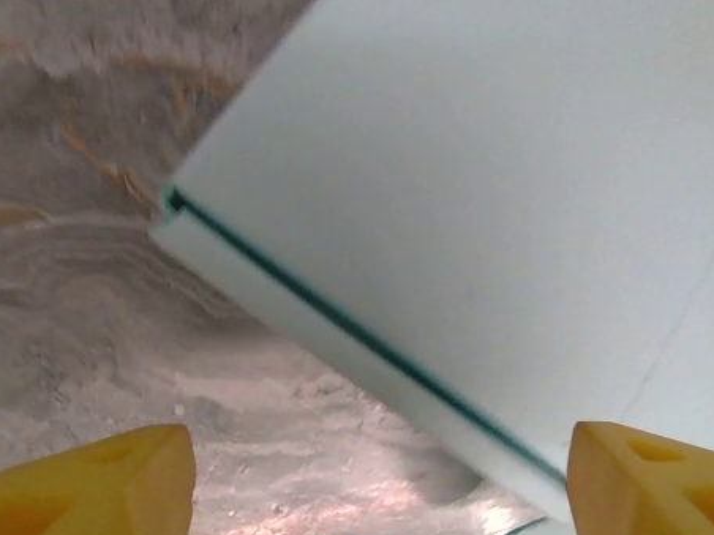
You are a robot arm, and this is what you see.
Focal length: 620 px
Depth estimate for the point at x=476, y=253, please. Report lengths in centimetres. 11.7 cm
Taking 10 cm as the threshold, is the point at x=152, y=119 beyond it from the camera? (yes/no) yes
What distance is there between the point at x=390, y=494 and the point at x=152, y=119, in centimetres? 11.0 cm
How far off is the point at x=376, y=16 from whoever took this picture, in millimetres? 109 mm
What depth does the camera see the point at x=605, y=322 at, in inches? 5.1 in
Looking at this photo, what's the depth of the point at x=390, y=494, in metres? 0.163 m
